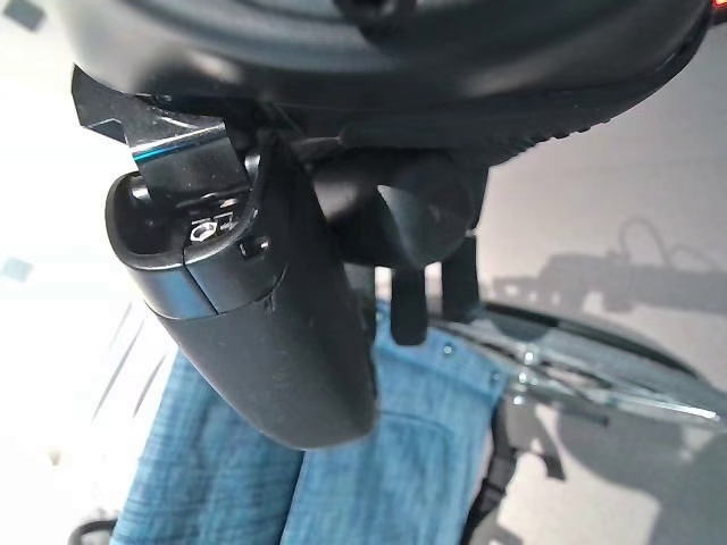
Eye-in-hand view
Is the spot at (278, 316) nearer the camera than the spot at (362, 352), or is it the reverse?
Between the spot at (278, 316) and the spot at (362, 352), the lens is nearest to the spot at (278, 316).

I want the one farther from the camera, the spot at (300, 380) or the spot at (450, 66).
Of the spot at (300, 380) and the spot at (450, 66), the one sitting further away is the spot at (300, 380).

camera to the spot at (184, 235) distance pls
The spot at (184, 235) sits 61 millimetres from the camera.

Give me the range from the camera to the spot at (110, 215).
The estimated depth of the spot at (110, 215) from the camera is 66 millimetres.

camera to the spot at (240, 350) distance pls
In camera coordinates, the spot at (240, 350) has a depth of 69 millimetres.

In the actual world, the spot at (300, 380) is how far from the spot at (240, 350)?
The actual distance between the spot at (300, 380) and the spot at (240, 350) is close to 16 millimetres.

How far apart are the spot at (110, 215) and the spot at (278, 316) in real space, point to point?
The estimated distance from the spot at (278, 316) to the spot at (110, 215) is 38 millimetres.

